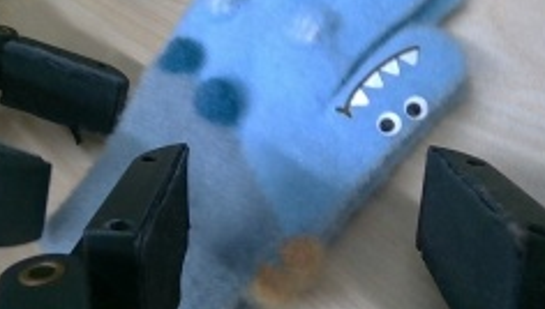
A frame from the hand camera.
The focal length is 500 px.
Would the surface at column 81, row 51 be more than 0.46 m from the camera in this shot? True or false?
false
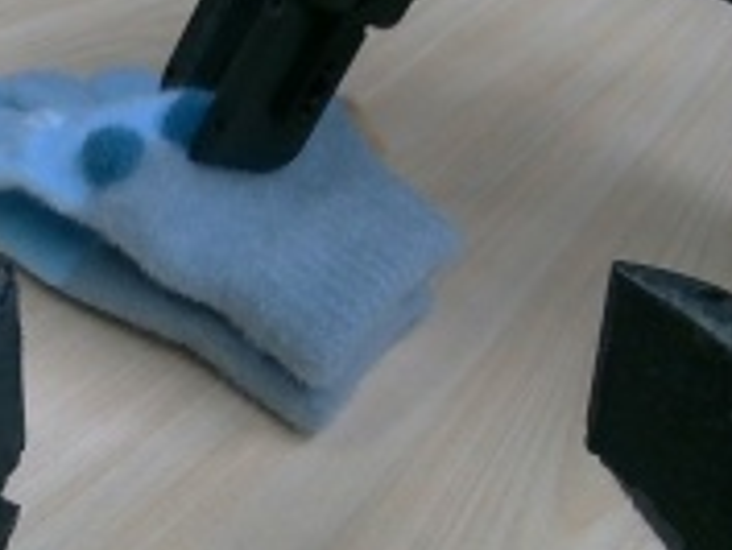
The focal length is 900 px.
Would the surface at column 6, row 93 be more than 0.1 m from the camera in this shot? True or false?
true
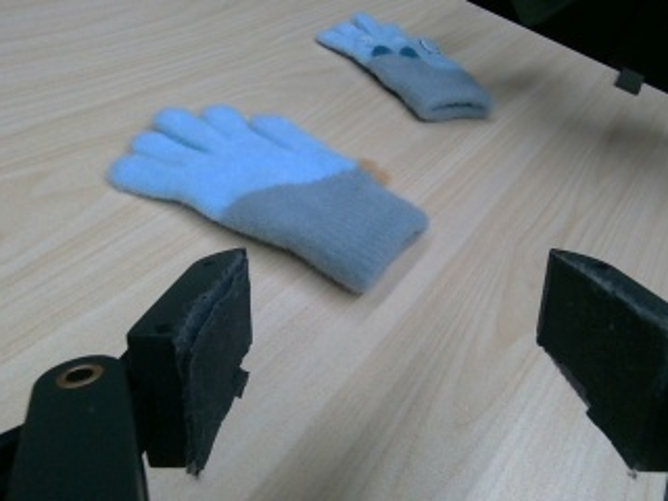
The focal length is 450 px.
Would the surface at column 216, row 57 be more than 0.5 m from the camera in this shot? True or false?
false
